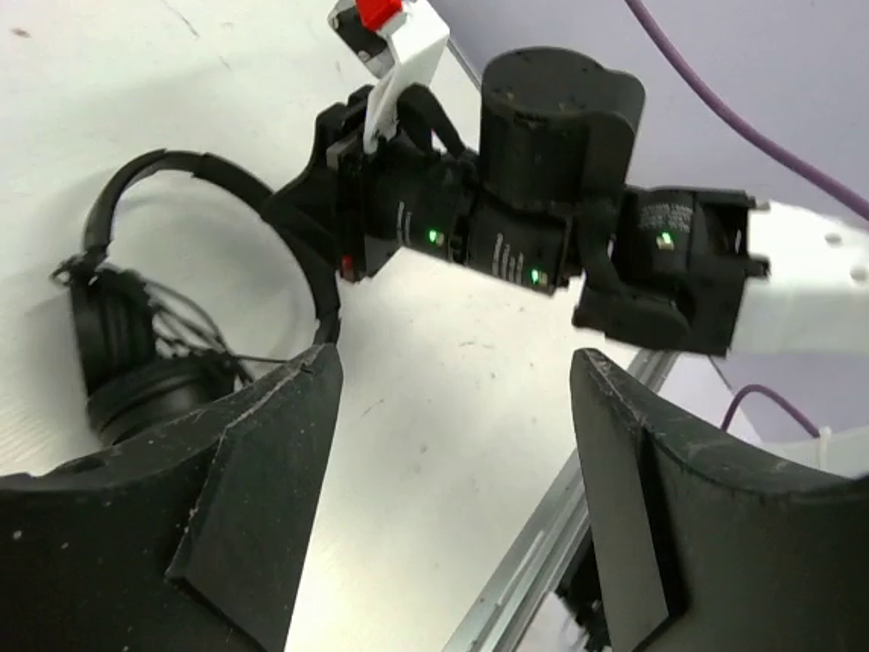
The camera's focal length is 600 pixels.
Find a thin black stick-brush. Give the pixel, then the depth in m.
I'd need a view that shows the thin black stick-brush, and this one doesn't.
Point to any earcups.
(122, 333)
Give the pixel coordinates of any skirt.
This photo doesn't show any skirt.
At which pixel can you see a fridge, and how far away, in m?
No fridge in view, so I can't say.
